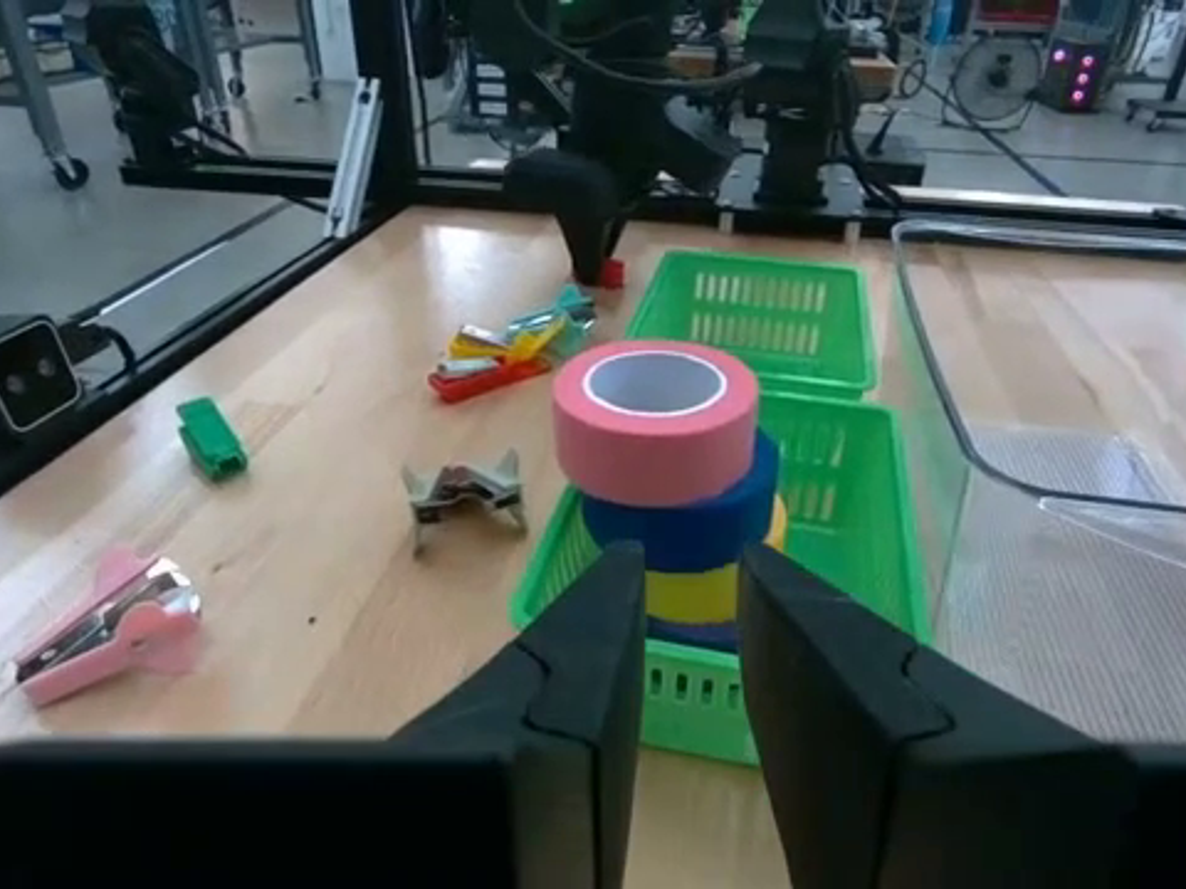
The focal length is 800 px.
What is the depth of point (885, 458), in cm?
30.3
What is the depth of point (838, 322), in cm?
45.3
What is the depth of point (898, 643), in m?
0.075
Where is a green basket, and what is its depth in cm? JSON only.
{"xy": [841, 470], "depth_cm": 33.1}
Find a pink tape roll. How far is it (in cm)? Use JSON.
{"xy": [638, 465], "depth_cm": 21.7}
